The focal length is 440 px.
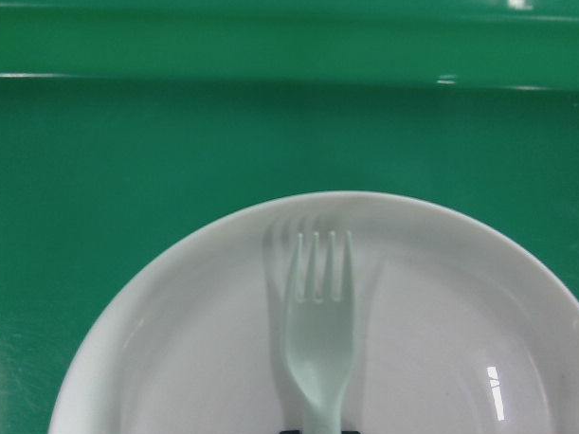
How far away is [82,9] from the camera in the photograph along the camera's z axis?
12.1 centimetres

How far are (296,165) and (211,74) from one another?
4.2 cm

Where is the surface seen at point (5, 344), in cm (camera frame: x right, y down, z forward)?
(-10.0, 4.5, 15.3)

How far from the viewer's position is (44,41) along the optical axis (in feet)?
0.437

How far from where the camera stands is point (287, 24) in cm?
12.5

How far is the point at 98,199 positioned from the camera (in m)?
0.153

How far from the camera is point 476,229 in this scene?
13.7 centimetres

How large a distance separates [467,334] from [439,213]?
4.6 cm

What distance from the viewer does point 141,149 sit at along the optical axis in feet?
0.502

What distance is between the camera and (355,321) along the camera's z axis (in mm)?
149

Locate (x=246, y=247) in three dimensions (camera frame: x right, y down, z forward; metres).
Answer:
(-0.014, 0.010, 0.140)

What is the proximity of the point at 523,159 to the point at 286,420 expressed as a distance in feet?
0.403

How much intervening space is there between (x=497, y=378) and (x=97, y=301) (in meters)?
0.141

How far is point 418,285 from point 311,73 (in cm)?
8.0

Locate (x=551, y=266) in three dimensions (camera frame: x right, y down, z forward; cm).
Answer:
(9.4, 1.8, 15.7)

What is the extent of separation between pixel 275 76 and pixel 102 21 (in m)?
0.054

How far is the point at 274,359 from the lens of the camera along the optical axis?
14.8 centimetres

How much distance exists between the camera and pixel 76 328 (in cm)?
15.4
